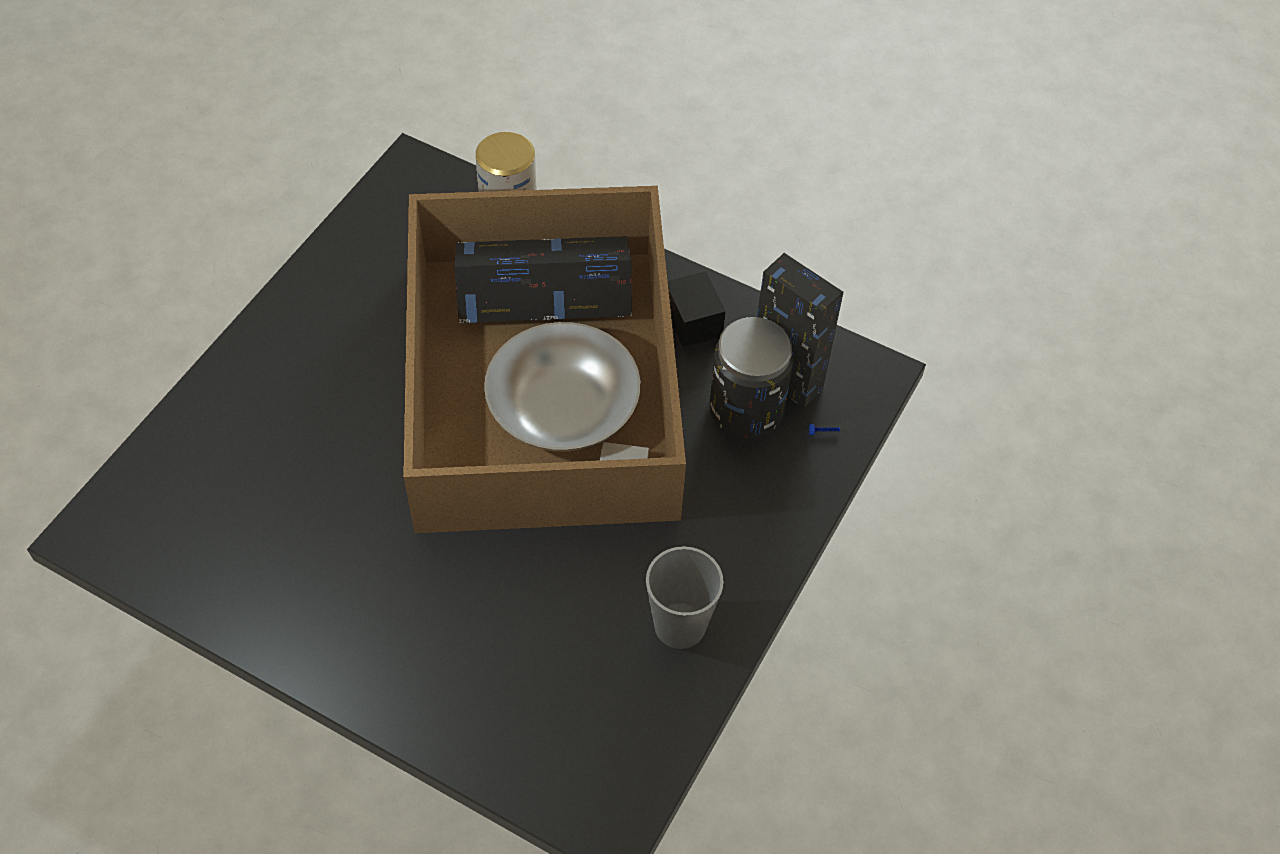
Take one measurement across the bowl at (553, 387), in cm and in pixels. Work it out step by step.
Real span ≈ 18.1 cm
Edges: (484, 387), (639, 387)
Span in pixels = 639 - 484 = 155 px
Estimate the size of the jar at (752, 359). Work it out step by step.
Real span ≈ 14.5 cm
Edges: (743, 437), (758, 317)
Span in pixels = √((758 - 743)² + (437 - 317)²) = 121 px
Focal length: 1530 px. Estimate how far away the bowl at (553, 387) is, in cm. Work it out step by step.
Distance from the camera = focal length · real span / span in pixels = 1530 · 18.1 / 155 = 178.7 cm
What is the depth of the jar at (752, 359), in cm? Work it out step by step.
Distance from the camera = focal length · real span / span in pixels = 1530 · 14.5 / 121 = 183.3 cm
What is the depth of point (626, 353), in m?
1.798
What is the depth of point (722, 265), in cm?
307.5
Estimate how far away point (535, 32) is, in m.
3.438
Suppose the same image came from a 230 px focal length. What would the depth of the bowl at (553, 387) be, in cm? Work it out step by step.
Distance from the camera = focal length · real span / span in pixels = 230 · 18.1 / 155 = 26.9 cm
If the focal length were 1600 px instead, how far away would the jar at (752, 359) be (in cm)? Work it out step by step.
Distance from the camera = focal length · real span / span in pixels = 1600 · 14.5 / 121 = 191.7 cm
